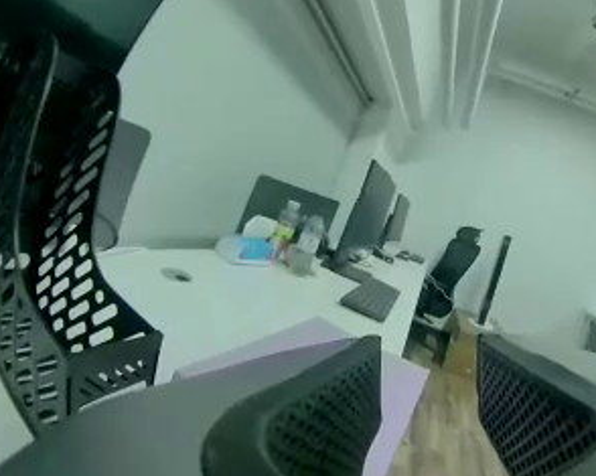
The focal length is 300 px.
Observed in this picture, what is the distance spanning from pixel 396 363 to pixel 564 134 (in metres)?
3.211

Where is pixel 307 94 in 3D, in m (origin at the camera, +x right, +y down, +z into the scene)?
(0.010, -0.698, 1.445)

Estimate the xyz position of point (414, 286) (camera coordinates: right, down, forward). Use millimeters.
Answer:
(545, 251, 1422)

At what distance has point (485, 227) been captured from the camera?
100.75 inches

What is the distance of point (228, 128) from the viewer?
3.730ft

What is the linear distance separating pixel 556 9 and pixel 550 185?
67.92 inches

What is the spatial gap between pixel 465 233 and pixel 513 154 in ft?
3.329

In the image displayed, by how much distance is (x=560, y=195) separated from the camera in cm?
220.9

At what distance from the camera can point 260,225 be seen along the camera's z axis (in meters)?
0.945

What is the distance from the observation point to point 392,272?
1.595 meters

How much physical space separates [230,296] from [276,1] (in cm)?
102.0

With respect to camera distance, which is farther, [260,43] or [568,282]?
[568,282]

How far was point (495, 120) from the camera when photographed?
248.3 cm

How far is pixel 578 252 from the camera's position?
84.37 inches

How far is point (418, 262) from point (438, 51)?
1726mm

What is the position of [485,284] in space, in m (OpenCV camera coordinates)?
(1.730, 0.511, 2.557)

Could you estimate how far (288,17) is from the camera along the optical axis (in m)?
1.082

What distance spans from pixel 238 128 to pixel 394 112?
4.685ft

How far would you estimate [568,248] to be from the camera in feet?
7.182

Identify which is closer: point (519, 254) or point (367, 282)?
point (367, 282)

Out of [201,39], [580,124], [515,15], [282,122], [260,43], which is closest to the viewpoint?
[201,39]

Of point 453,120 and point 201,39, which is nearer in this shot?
point 201,39

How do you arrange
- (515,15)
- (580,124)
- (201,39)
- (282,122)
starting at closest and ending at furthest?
(201,39), (282,122), (515,15), (580,124)
